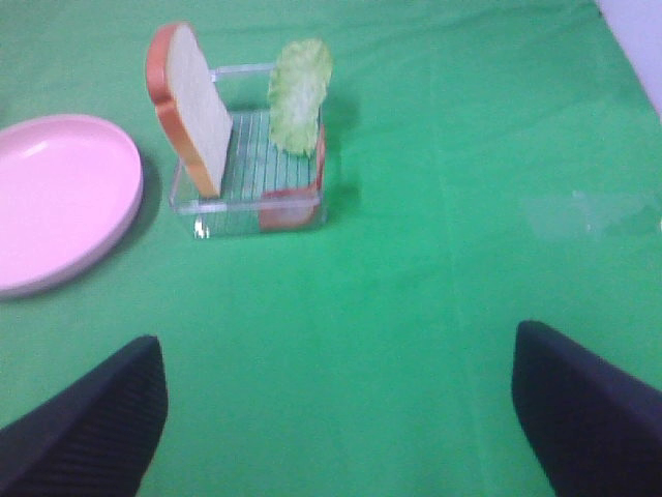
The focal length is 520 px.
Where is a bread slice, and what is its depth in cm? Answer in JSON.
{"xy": [197, 121], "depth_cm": 45.9}
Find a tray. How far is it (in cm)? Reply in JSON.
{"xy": [267, 171], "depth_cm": 51.7}
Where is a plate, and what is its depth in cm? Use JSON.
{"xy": [69, 166], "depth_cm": 53.1}
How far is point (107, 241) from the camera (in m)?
0.45
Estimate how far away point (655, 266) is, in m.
0.42
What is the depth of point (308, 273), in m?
0.44
